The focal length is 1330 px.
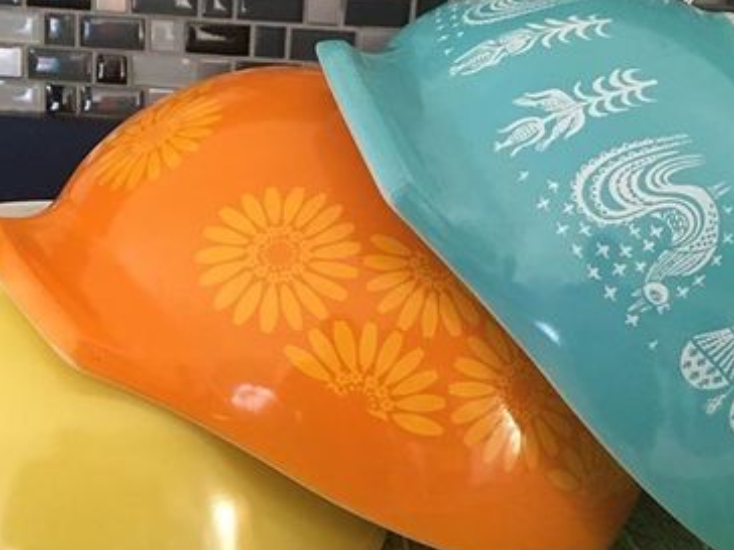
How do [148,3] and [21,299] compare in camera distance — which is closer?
[21,299]

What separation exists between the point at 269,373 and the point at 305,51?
0.57 m

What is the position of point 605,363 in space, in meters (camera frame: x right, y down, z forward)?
(0.09, 0.03, 0.49)

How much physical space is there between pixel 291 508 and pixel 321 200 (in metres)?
0.12

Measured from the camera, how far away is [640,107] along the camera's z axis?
19.8 inches

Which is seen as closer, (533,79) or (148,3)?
(533,79)

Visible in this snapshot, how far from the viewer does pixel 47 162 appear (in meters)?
1.04

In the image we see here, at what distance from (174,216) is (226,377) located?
7cm

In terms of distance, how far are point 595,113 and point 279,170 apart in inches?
4.8

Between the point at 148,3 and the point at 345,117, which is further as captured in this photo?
the point at 148,3

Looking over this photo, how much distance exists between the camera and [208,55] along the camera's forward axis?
40.5 inches

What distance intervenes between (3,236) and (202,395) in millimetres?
113

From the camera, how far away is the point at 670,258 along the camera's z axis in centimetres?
49

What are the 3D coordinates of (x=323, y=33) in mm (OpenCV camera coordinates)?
(-33, -182, 1020)

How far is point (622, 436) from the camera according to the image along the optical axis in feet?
1.61

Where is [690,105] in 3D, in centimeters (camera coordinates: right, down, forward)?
(12, -6, 51)

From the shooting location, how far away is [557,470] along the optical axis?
521mm

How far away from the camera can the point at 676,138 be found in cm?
50

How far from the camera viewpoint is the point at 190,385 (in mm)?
495

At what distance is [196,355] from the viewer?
496 mm

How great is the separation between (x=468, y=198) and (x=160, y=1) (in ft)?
1.92
